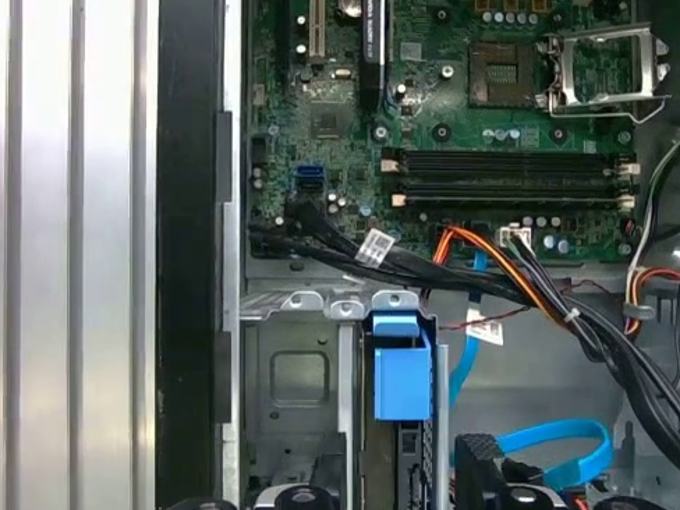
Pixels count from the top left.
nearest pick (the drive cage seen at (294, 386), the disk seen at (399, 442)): the disk
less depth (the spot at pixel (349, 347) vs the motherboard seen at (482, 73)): the spot at pixel (349, 347)
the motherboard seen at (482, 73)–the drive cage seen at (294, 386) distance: 23.3 cm
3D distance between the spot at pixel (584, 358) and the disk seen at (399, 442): 20.9 cm
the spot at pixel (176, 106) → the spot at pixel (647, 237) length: 29.2 cm
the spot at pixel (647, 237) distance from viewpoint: 33.6 cm
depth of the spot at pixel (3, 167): 36.4 cm
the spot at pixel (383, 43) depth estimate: 27.5 cm
